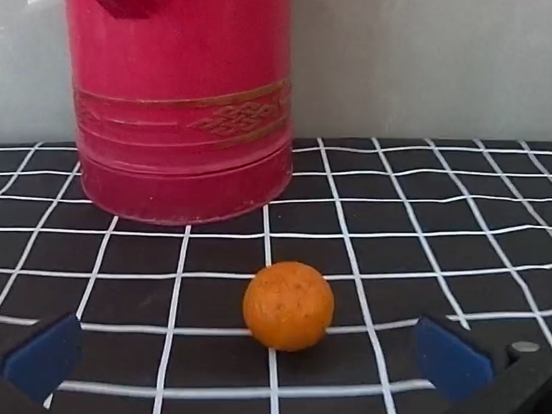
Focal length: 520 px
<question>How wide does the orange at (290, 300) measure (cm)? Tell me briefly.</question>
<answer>3.8 cm wide.</answer>
